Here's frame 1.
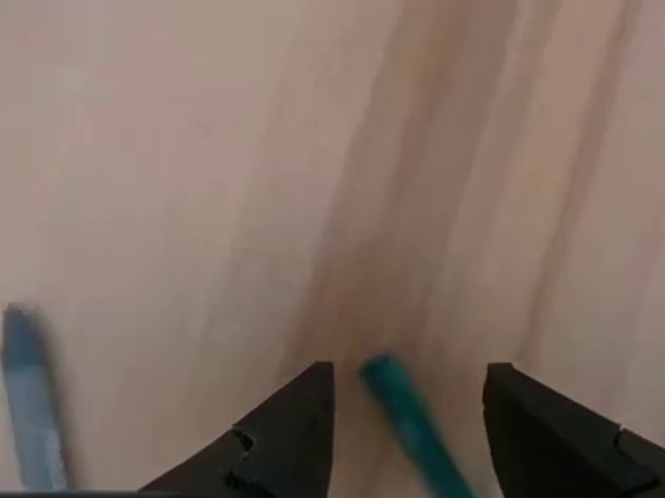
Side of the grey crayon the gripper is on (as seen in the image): right
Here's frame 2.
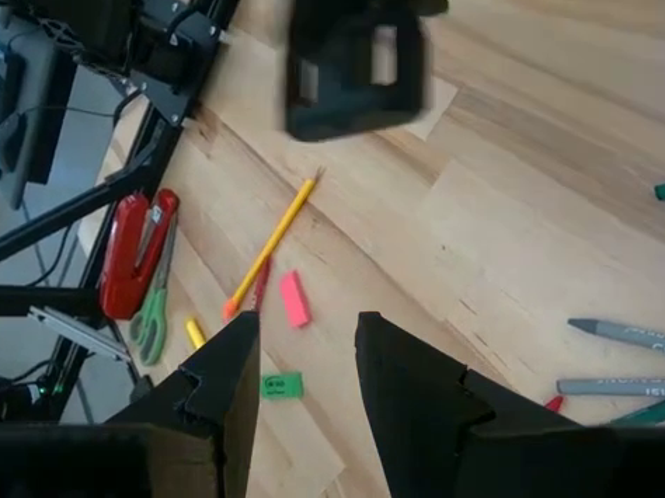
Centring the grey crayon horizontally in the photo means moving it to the left.
